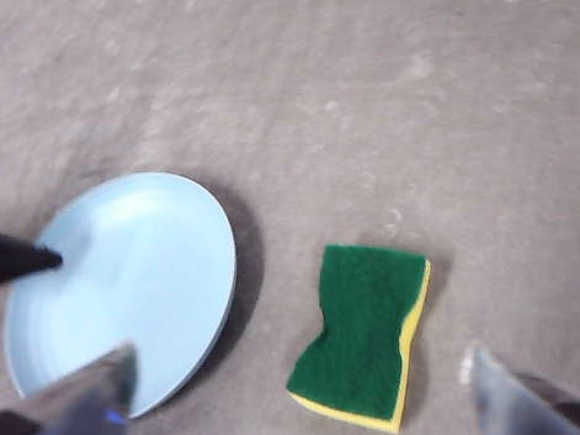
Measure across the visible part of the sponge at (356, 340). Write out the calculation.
Physical span ≈ 10.4 cm
Endpoints: (341, 419), (376, 246)
Apparent span = √((376 - 341)² + (419 - 246)²) = 177 px
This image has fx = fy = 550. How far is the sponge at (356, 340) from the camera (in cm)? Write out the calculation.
Depth = focal length × physical span / apparent span = 550 × 10.4 / 177 = 32.3 cm
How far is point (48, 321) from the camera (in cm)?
45.2
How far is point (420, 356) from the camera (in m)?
0.338
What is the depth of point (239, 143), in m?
0.471
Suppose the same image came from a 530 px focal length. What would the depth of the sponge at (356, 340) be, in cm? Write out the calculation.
Depth = focal length × physical span / apparent span = 530 × 10.4 / 177 = 31.1 cm
